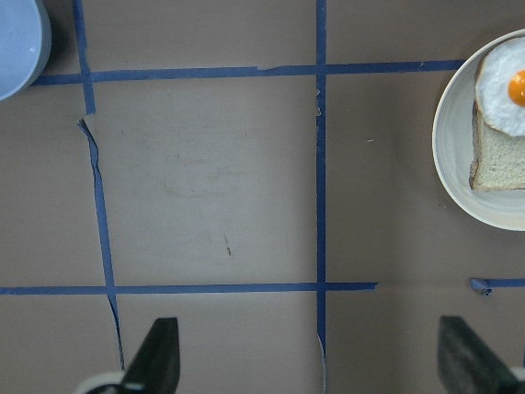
If this image were projected onto a see-through screen, is the plate near column 519, row 210 on the left or right for viewers on the projector's side? Answer in JSON.
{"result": "right"}
Which way, right or left, should you tell someone standing behind the camera and facing the same way to turn so the plate near column 519, row 210 is straight ahead? Answer in JSON.
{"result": "right"}
